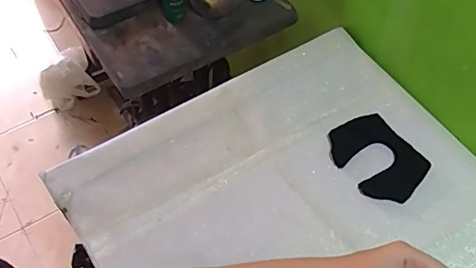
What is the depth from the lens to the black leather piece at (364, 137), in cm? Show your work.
Opposite edges: (334, 128), (410, 197)
True size across the view ≈ 16.7 cm
Size in the image = √((410 - 334)² + (197 - 128)²) = 103 px
Focal length ≈ 450 px
Depth = focal length · true size / size in the image = 450 · 16.7 / 103 = 73.0 cm
